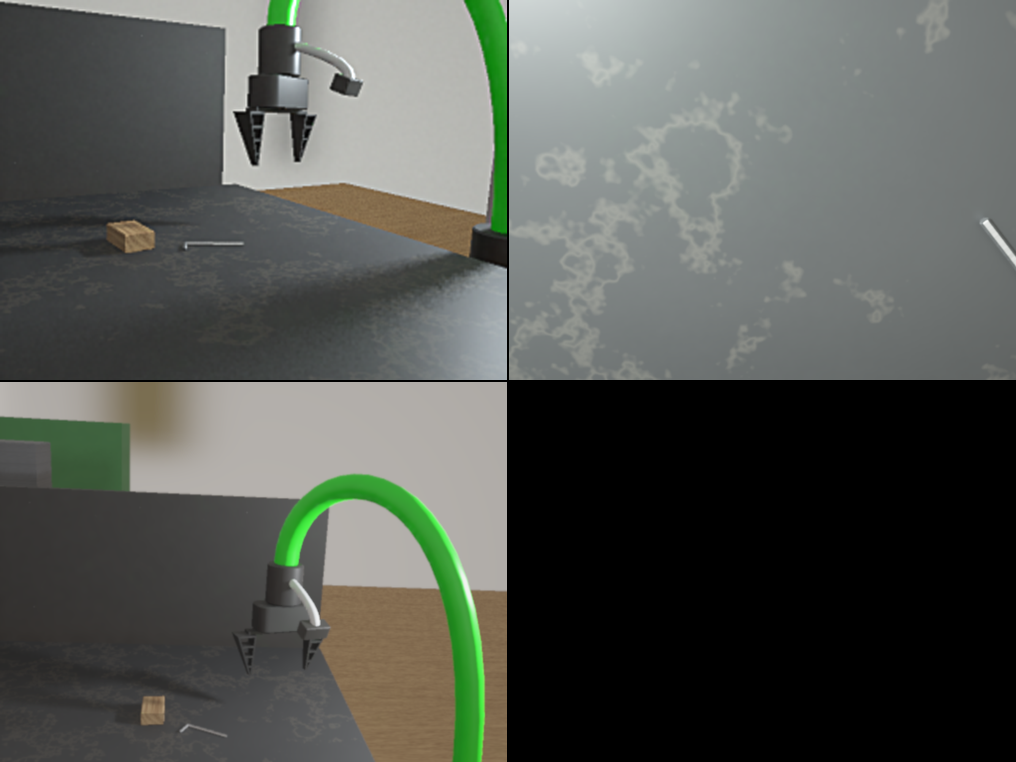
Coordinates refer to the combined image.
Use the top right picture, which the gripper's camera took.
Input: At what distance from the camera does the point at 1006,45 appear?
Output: I'd estimate 19.3cm.
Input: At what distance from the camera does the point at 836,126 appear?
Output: I'd estimate 20.8cm.
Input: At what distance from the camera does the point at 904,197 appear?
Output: I'd estimate 21.7cm.
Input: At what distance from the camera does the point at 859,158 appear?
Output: I'd estimate 21.2cm.
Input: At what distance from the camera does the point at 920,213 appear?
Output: I'd estimate 22.0cm.
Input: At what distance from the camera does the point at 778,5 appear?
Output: I'd estimate 19.2cm.
